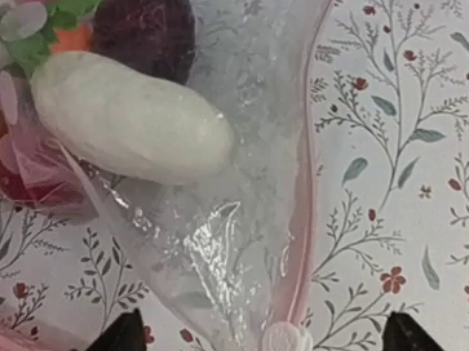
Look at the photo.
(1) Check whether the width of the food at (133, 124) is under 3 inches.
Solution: Yep.
